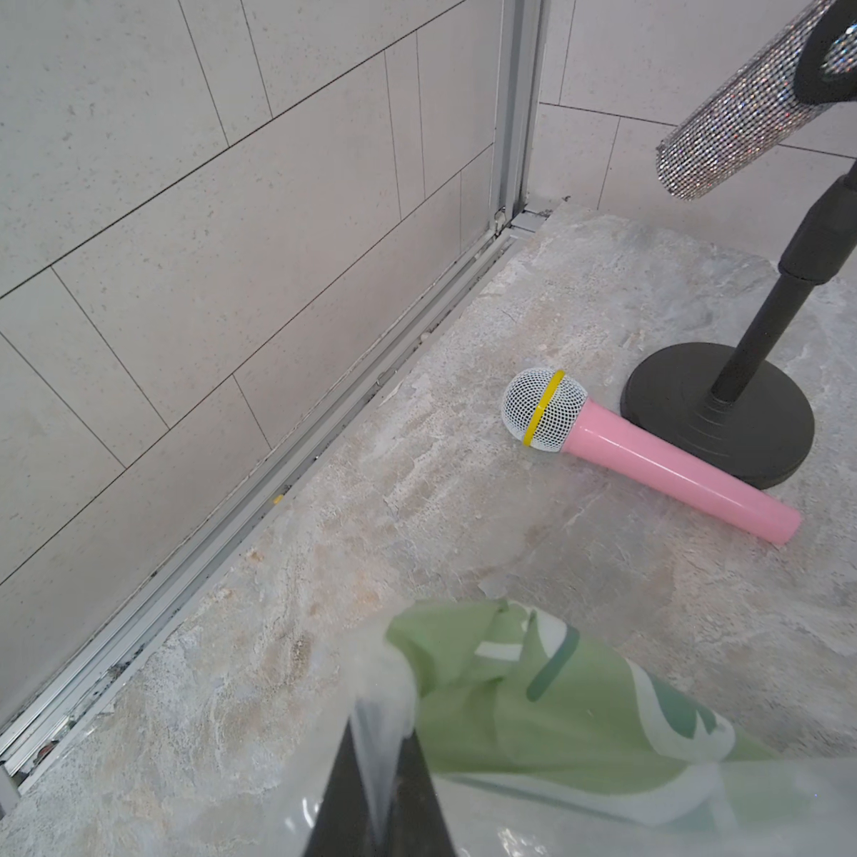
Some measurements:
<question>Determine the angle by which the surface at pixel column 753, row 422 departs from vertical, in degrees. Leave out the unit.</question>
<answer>84</answer>
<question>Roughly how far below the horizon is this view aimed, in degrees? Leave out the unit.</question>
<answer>53</answer>
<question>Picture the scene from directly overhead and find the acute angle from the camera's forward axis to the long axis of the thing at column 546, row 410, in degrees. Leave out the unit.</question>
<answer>62</answer>
